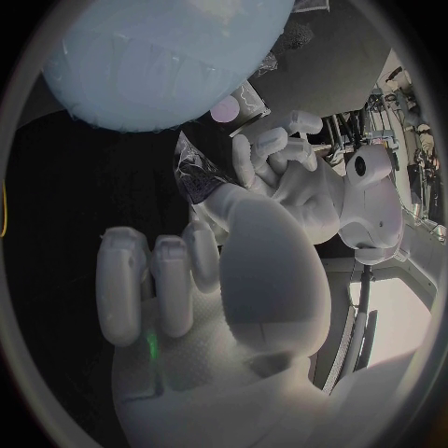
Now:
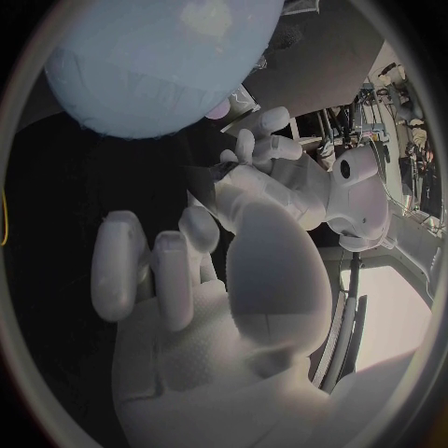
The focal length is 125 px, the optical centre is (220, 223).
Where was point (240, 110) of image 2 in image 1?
[249, 114]
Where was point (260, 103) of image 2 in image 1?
[271, 107]
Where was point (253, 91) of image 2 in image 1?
[263, 93]
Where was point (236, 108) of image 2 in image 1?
[245, 112]
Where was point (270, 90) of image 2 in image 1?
[280, 93]
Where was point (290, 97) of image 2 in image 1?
[301, 101]
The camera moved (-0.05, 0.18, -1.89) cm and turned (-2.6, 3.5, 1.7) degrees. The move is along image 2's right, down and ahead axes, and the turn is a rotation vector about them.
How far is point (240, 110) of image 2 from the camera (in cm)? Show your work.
In image 1: (249, 114)
Lens distortion: too large to triangulate
Depth ≈ 34.0 cm
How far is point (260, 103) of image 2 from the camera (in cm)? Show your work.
In image 1: (271, 107)
Lens distortion: too large to triangulate
Depth ≈ 34.3 cm
